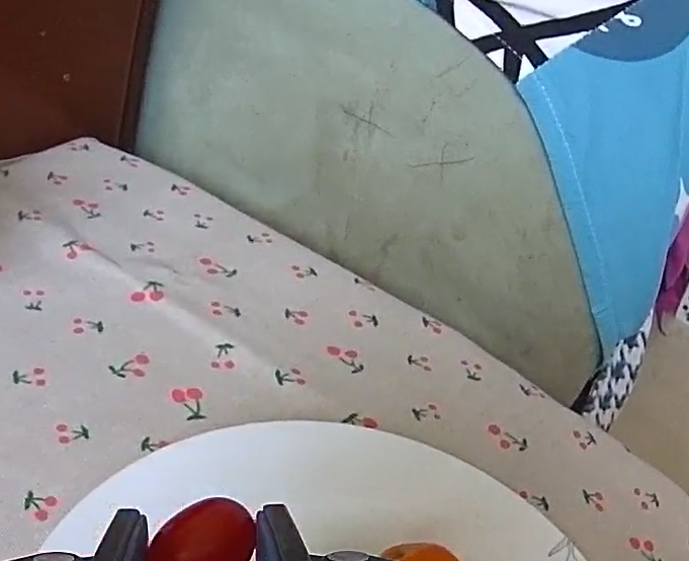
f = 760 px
1. What distance separates the spot at pixel (418, 119) from the camera? I need it in inches.
15.1
2. What distance separates the spot at pixel (425, 145) from the camera? I need it in inches.
15.2
3. What distance separates the plate at (410, 466) from the camera? I need it in inches.
10.6
4. What distance separates the spot at pixel (317, 532) from the camera? I need it in inches.
9.6
5. What distance separates the spot at pixel (57, 306) from the camera? I need it in inches.
12.1
6. What distance separates the spot at pixel (164, 436) from the camera? I need it in inches.
10.4
